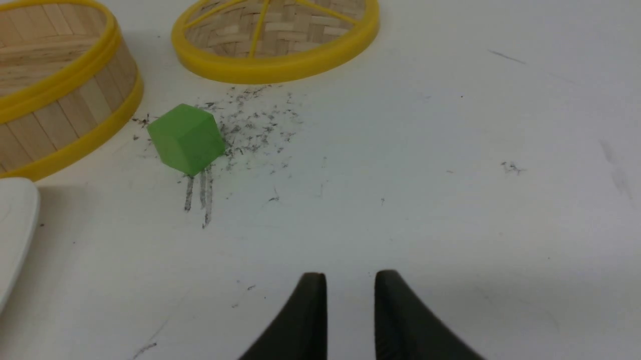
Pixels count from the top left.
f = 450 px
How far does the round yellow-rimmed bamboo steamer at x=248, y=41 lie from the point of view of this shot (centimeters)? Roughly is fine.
43 cm
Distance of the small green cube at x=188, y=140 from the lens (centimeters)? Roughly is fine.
32 cm
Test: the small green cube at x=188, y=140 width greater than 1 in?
yes
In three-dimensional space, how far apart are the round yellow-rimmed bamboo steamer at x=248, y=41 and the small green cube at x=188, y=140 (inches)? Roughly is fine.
6 in
